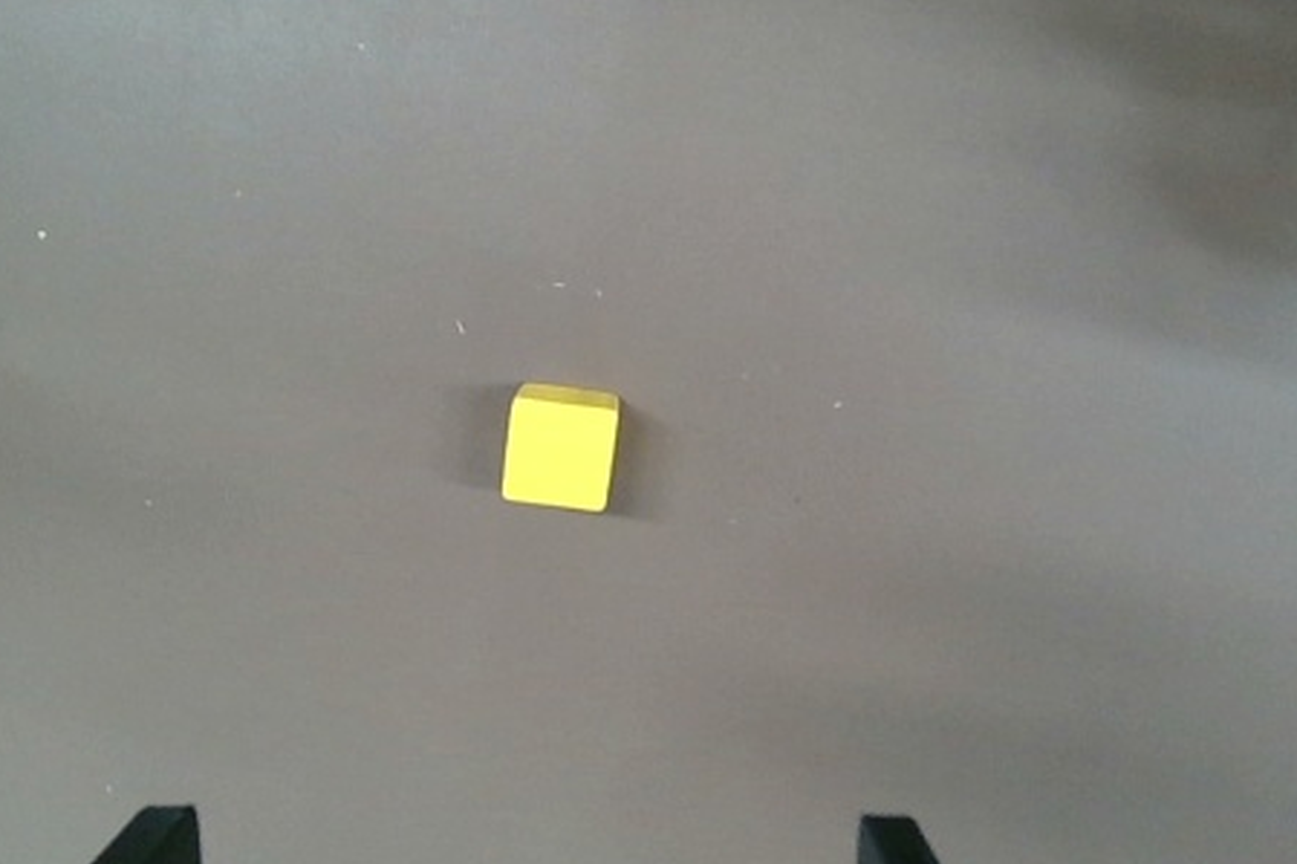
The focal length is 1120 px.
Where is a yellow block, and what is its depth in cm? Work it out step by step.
Location: (564, 429)
Edge pixels: (553, 504), (568, 389)
Apparent size = √((568 - 553)² + (504 - 389)²) = 116 px
Actual size ≈ 5.6 cm
Depth = focal length · actual size / apparent size = 1120 · 5.6 / 116 = 54.1 cm
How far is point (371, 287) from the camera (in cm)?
56.4
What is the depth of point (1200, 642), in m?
0.576
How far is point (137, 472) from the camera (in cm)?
59.1
